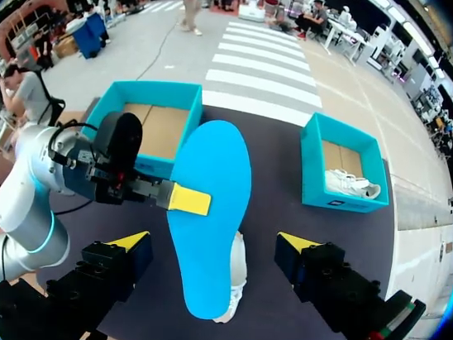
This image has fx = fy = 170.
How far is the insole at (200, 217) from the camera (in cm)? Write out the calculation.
Actual size: about 7.4 cm
Endpoints: (169, 211), (239, 225)
Size in pixels = sqrt((239 - 169)^2 + (225 - 211)^2) = 71 px
Distance from the camera = focal length * actual size / size in pixels = 170 * 7.4 / 71 = 17.7 cm
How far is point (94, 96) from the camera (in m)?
1.705
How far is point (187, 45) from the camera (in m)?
2.142
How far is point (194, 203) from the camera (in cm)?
16.5
